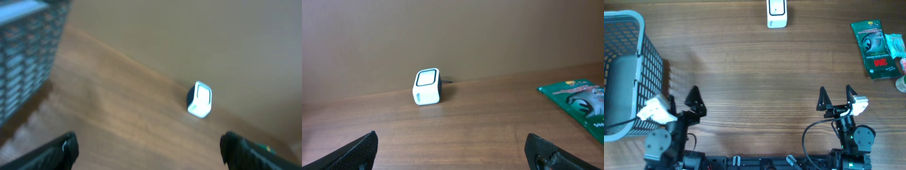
Input: Tell me if pixel column 346, row 88 is nearer to the camera than 40cm.
Output: no
Input: The green packet near column 580, row 101 to pixel column 408, row 80, how far?
Output: 59.0cm
Input: Which of pixel column 491, row 44 and the green packet near column 580, row 101 is at the front, depth-wise?
Output: the green packet near column 580, row 101
